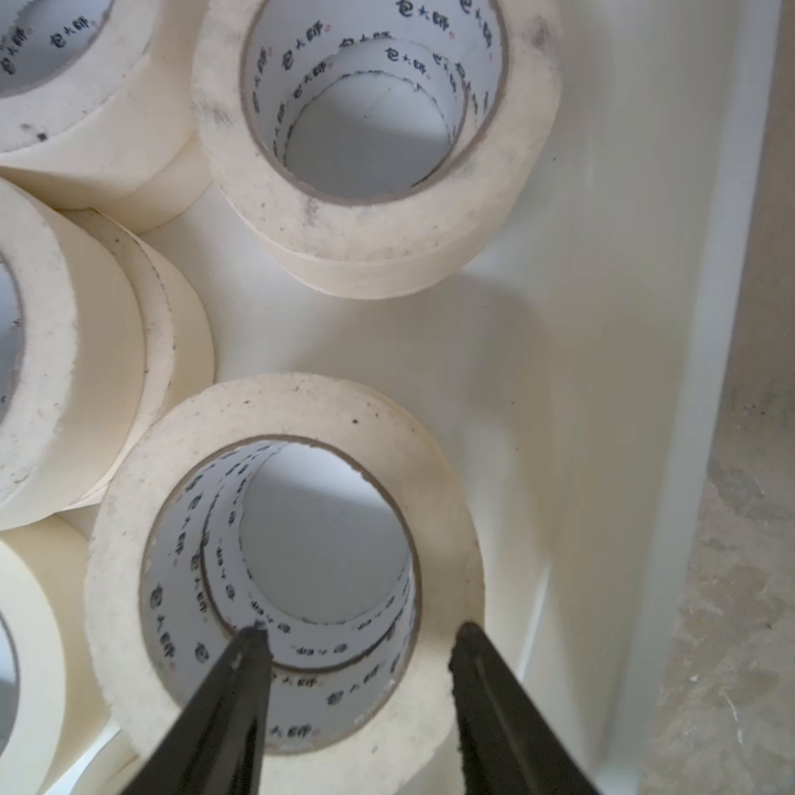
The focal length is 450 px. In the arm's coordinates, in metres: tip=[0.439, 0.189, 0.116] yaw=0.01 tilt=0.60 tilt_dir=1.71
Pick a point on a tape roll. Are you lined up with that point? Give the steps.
Tape roll: pixel (356, 578)
Going straight down, the gripper lands at: (377, 555)
Offset right in the image ≈ -0.009 m
Offset up in the image ≈ -0.010 m
Image right, in the arm's axes = (cos(yaw), sin(yaw)) = (cos(0.01), sin(0.01)) = (1.000, 0.010)
Image up, in the arm's axes = (-sin(yaw), cos(yaw)) = (-0.010, 1.000)
Move = offset right * image right + offset up * image up = -0.009 * (1.000, 0.010) + (-0.010) * (-0.010, 1.000) = (-0.009, -0.010) m
New position = tip + move = (0.439, 0.189) + (-0.009, -0.010) = (0.430, 0.179) m
Length of the move = sqrt((-0.009)^2 + (-0.010)^2) = 0.013 m
Lined up (within 0.02 m)? 0.013 < 0.02, so yes
